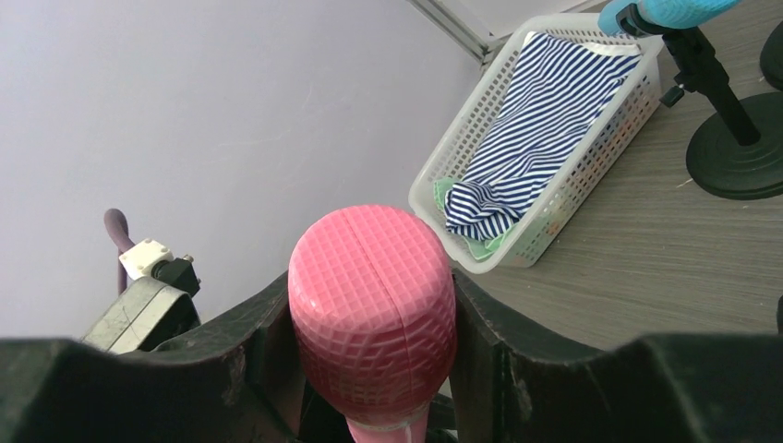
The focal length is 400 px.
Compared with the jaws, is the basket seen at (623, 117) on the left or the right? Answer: Right
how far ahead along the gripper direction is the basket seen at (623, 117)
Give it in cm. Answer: 30.6 cm
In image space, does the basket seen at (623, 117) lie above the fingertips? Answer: Yes
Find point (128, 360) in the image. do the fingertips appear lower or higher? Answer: Higher
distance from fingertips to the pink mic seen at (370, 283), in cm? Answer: 5.1 cm
